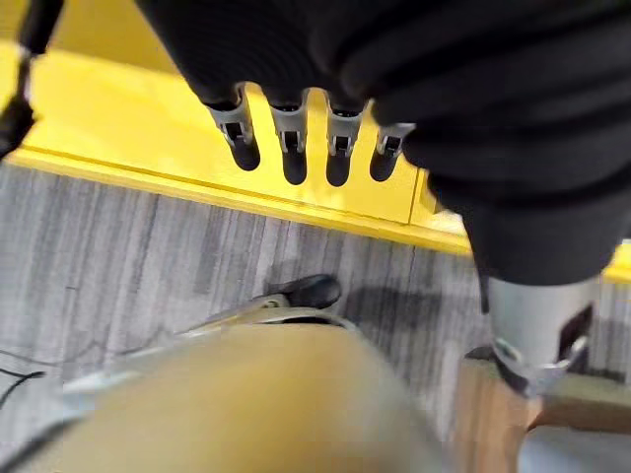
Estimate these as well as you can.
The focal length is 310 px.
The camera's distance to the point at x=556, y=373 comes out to 9.8cm.
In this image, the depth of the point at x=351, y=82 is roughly 6.2cm.
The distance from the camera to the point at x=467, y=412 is 57.6cm.
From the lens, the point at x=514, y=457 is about 45.0cm away.
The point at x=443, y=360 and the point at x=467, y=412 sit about 10.2cm from each other.
